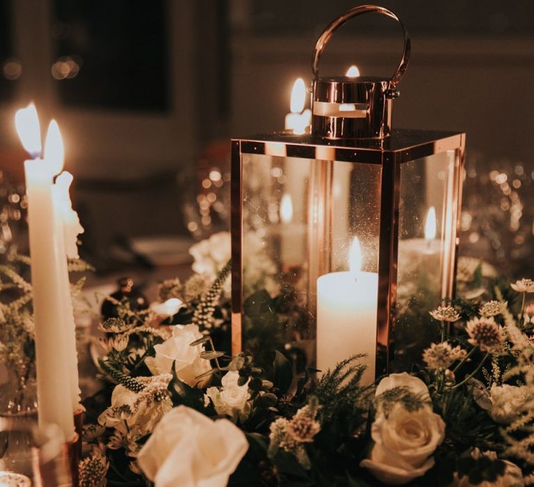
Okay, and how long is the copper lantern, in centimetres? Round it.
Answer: approx. 37cm
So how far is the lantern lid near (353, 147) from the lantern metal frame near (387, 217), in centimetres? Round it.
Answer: approx. 7cm
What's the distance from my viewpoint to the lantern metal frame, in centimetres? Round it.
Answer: approx. 116cm
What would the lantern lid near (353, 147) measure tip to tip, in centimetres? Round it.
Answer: approx. 23cm
